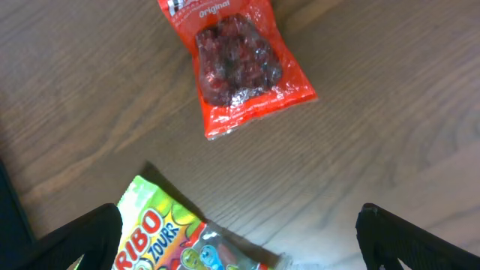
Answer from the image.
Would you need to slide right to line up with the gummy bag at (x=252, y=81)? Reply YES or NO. YES
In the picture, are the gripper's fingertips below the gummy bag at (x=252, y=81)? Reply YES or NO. YES
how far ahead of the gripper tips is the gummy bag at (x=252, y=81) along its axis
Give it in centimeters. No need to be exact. 15
